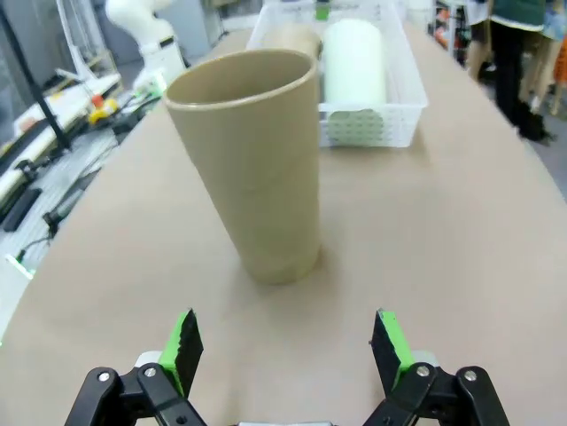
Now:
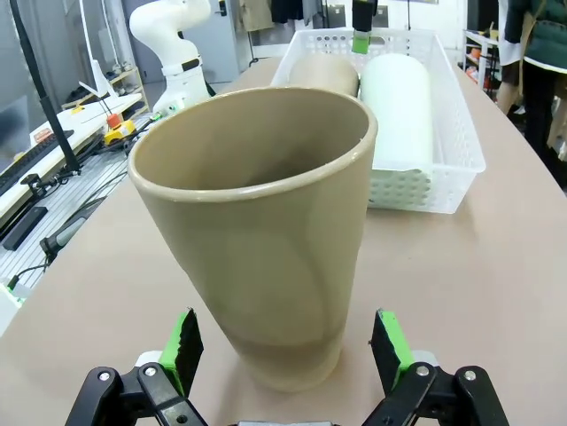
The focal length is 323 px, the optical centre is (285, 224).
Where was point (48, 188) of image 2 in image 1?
[40, 170]
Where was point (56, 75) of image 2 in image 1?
[29, 67]
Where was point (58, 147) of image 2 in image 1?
[46, 130]
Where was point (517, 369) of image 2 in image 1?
[468, 260]
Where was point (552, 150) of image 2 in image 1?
[524, 104]
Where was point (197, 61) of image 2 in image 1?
[172, 38]
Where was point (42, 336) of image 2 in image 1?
[64, 281]
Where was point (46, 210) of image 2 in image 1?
[40, 191]
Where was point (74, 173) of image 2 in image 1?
[65, 152]
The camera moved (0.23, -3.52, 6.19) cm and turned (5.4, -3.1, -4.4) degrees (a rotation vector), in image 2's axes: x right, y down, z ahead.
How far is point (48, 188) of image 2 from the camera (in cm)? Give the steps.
In image 1: (40, 170)
Lens distortion: too large to triangulate
Depth ≈ 74.6 cm
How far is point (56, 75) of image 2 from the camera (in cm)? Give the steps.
In image 1: (29, 67)
Lens distortion: too large to triangulate
Depth ≈ 216.9 cm
